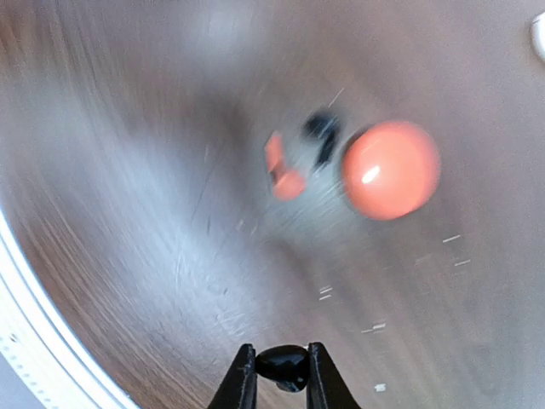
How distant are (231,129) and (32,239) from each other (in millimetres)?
167

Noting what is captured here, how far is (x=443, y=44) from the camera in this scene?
0.486 feet

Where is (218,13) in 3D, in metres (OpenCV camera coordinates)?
(-0.034, -0.111, 0.142)

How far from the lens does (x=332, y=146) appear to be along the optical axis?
0.511 ft

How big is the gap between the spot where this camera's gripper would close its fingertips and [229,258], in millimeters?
80

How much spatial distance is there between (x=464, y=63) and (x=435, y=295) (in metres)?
0.16

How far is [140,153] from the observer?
15.3 cm

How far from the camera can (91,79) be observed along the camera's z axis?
144mm

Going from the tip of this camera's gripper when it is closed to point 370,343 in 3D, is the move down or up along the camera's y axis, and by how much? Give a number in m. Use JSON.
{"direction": "down", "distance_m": 0.042}

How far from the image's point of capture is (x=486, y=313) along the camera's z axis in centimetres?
17.8

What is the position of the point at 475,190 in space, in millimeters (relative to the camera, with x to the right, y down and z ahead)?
(134, -8, 163)

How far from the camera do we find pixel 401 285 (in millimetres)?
170

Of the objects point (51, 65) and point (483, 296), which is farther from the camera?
point (483, 296)

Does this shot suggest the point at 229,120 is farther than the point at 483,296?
No

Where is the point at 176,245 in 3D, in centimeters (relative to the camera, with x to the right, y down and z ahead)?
(-5.8, 2.5, 16.1)

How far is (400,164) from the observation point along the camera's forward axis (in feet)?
0.46

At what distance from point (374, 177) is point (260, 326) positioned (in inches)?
4.43

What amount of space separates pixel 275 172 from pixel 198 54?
8.1 centimetres

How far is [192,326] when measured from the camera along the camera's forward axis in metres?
0.17

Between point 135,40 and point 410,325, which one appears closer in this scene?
point 135,40

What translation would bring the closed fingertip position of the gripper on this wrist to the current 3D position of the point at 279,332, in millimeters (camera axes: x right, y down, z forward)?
(0, 28, 79)

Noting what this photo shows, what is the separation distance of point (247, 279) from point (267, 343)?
0.05 meters

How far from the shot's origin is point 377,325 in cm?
17.3

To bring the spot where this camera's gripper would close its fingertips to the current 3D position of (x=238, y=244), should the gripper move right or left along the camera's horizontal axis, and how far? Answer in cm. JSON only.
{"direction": "left", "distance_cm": 2.4}

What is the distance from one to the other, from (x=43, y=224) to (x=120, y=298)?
0.08 meters
